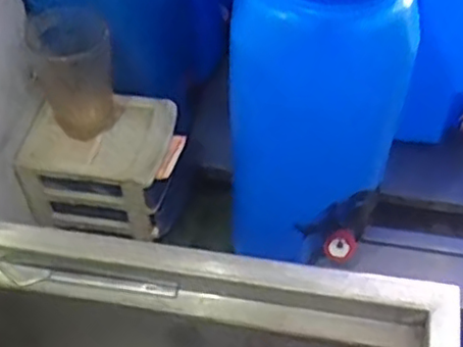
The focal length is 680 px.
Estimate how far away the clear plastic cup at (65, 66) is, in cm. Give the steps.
Endpoints: (62, 7), (84, 140)
Actual span ~ 15.4 cm
Span in pixels = sqrt((84 - 62)**2 + (140 - 7)**2) = 135 px
Distance = focal length * actual span / span in pixels = 680 * 15.4 / 135 = 77.6 cm
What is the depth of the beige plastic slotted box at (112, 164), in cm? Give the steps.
Endpoints: (13, 169), (187, 169)
Actual span ~ 21.3 cm
Span in pixels = 187 - 13 = 174 px
Distance = focal length * actual span / span in pixels = 680 * 21.3 / 174 = 83.2 cm
